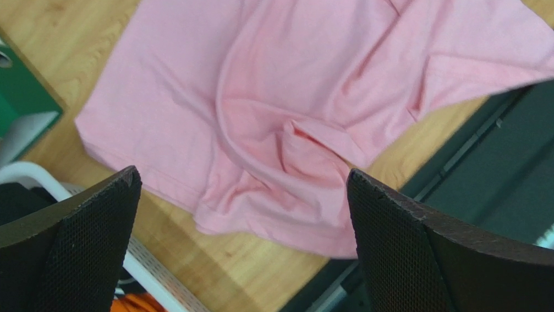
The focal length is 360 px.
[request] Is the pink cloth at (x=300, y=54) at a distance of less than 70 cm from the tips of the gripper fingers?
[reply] Yes.
